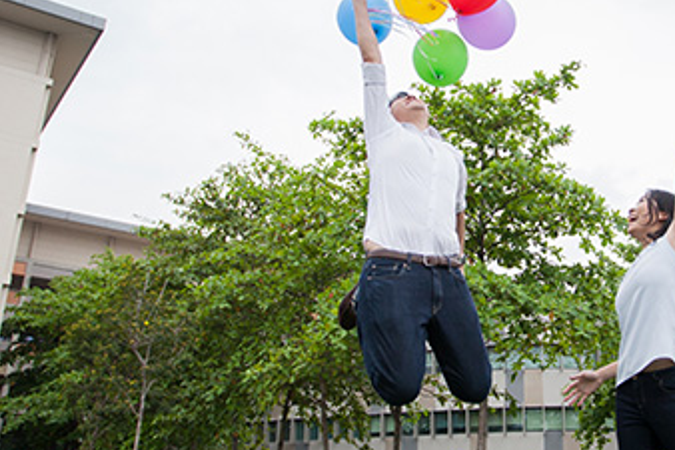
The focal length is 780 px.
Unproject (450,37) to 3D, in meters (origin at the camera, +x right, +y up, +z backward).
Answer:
(0.97, 1.60, -6.55)

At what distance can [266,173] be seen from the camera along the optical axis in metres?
30.1

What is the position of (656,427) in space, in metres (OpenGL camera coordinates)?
(1.50, -0.96, -3.50)

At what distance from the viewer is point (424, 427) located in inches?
1848

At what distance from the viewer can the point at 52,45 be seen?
128 ft

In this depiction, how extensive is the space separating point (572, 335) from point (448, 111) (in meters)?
6.13

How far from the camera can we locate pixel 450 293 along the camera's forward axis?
168 inches

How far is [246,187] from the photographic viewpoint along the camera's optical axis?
29.0m

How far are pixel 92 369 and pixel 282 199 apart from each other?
10.4 meters

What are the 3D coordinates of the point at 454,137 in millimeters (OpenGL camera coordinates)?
(2873, 2144, -18799)

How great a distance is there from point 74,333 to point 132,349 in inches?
126

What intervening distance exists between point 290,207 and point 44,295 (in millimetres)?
19522

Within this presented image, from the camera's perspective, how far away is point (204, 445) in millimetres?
32428

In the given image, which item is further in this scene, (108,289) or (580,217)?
(108,289)

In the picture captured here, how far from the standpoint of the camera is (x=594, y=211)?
60.5 ft

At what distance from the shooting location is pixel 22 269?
162ft

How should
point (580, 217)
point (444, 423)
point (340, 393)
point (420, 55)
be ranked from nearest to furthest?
point (420, 55)
point (580, 217)
point (340, 393)
point (444, 423)

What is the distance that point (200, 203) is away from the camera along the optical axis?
1218 inches

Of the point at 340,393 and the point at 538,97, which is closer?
the point at 538,97

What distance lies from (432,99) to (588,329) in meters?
6.59

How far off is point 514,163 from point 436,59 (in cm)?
1166

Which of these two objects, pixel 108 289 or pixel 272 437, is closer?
pixel 108 289

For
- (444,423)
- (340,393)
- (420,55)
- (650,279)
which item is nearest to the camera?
(650,279)
